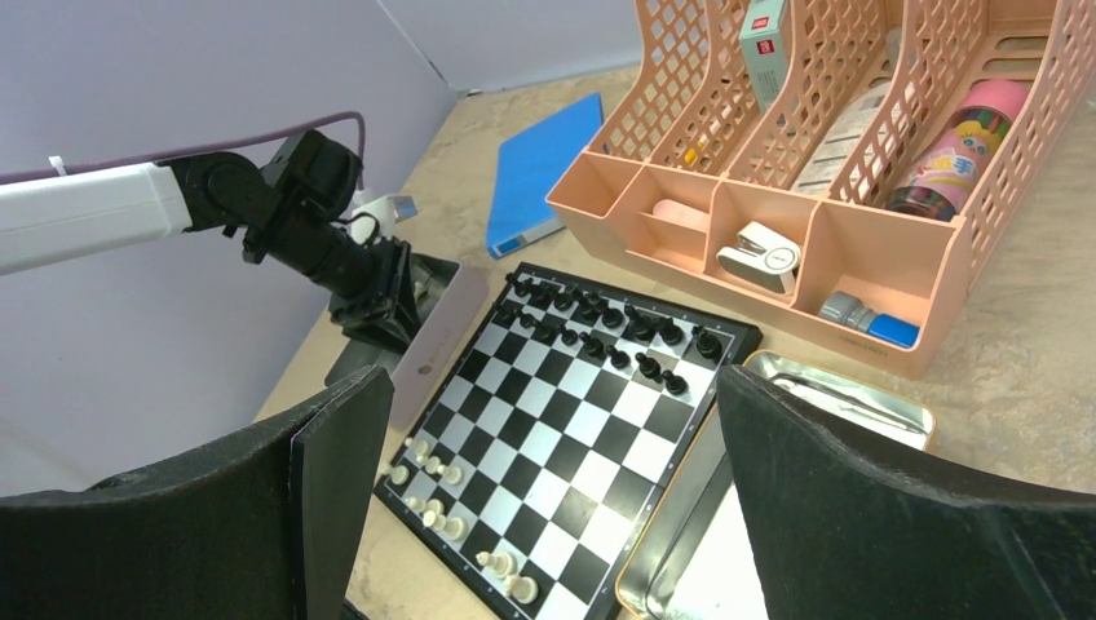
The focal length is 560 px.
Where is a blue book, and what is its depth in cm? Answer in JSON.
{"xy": [538, 154], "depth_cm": 72.5}
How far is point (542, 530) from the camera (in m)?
0.432
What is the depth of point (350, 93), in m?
0.852
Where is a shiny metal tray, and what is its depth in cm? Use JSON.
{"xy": [686, 580], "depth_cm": 36.8}
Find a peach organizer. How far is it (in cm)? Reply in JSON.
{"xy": [686, 147], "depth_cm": 54.1}
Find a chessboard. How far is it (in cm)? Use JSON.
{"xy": [522, 483], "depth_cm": 46.3}
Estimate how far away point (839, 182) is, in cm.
37.4
